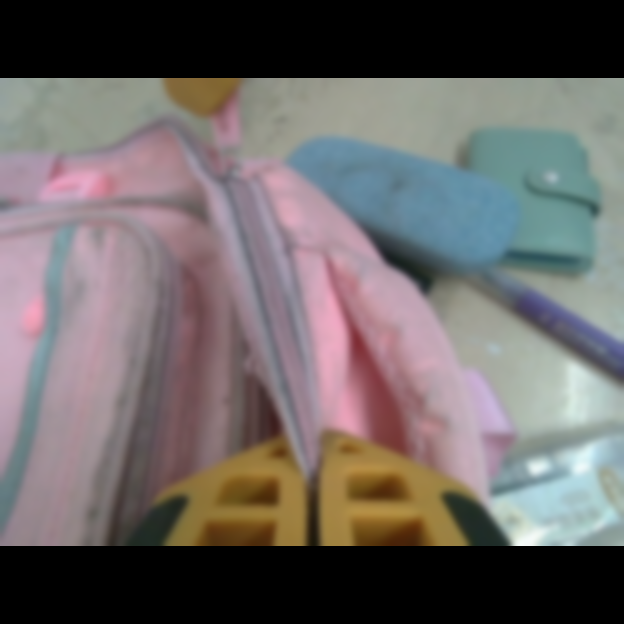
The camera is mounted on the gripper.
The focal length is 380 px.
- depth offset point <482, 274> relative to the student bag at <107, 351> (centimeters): 11.1
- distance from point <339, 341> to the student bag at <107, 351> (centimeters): 7.8
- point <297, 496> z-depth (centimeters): 6.4
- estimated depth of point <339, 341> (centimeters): 9.9
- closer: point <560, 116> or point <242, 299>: point <242, 299>
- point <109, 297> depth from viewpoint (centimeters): 13.1
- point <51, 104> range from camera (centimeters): 37.7
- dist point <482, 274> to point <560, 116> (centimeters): 16.9
